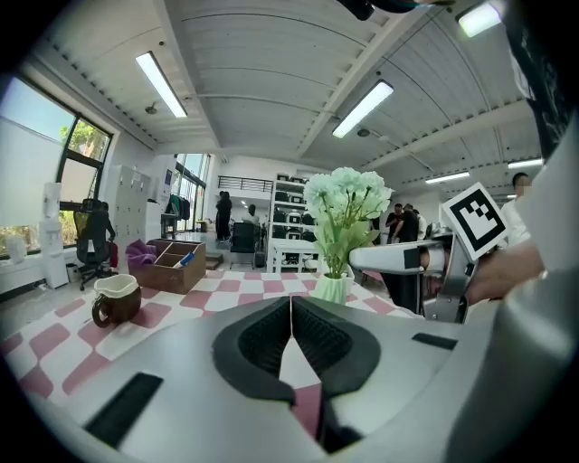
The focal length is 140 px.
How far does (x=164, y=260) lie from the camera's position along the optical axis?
30.1 centimetres

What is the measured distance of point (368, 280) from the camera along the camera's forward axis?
246.9cm

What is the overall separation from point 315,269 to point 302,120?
2.519m

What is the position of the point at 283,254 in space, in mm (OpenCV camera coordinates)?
(-143, 500, 2856)

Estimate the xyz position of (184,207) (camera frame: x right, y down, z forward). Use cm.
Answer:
(-364.3, -80.9, 395.4)

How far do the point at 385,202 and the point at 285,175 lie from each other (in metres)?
2.831

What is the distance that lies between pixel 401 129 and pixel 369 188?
3004mm

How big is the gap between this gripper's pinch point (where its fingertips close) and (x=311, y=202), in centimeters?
14.7

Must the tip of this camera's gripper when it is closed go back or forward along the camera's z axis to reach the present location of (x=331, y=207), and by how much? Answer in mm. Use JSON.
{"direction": "forward", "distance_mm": 85}

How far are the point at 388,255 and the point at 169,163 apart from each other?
518.5cm

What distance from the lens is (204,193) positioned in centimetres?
511.0

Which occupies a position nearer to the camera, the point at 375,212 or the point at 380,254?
the point at 380,254

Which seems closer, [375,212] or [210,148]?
[375,212]

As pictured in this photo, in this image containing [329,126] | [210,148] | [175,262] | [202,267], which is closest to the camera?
[175,262]

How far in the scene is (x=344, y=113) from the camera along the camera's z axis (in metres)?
1.725

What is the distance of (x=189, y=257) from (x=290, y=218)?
252.1 cm

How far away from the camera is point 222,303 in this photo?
280 mm

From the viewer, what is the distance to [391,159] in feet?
8.301

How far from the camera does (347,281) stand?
362mm

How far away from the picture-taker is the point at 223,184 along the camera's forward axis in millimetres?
4848

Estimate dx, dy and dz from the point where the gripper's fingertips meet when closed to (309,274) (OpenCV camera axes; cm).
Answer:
(7.2, 12.6, 43.5)

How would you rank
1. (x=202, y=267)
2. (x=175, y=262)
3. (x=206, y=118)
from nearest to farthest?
(x=175, y=262)
(x=202, y=267)
(x=206, y=118)

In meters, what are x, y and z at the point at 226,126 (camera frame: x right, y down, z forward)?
(-1.277, -2.109, 2.188)

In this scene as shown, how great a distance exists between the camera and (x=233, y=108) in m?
1.749

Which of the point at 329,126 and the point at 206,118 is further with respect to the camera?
the point at 329,126

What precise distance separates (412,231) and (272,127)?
338.5 cm

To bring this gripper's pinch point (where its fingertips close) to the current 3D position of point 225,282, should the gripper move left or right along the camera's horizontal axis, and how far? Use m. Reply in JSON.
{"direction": "left", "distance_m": 0.212}
